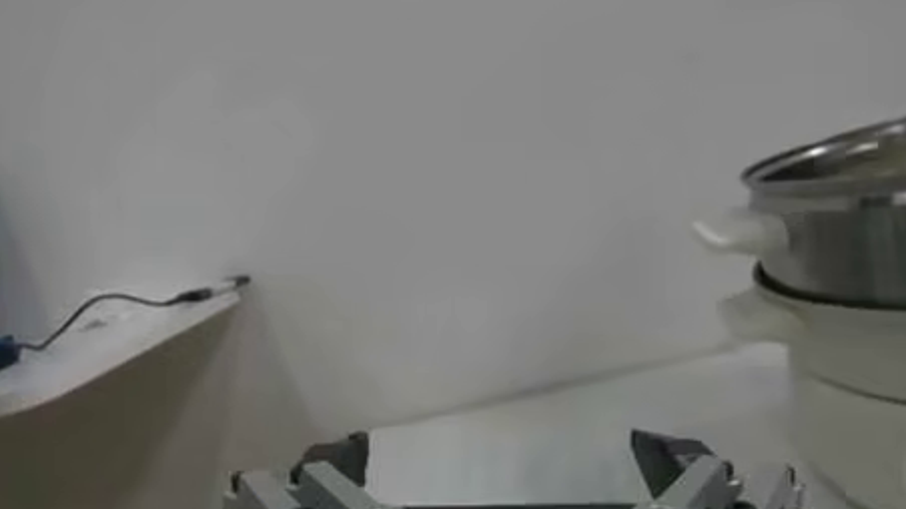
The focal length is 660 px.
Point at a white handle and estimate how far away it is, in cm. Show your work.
Pixel: (748, 233)
Edges: (694, 232), (786, 232)
Span in the image = 786 − 694 = 92 px
Physical span ≈ 5.9 cm
Depth = focal length × physical span ÷ span in the image = 660 × 5.9 ÷ 92 = 42.3 cm
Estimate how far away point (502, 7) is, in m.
0.700
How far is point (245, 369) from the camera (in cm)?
81.8
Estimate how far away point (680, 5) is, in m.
0.680
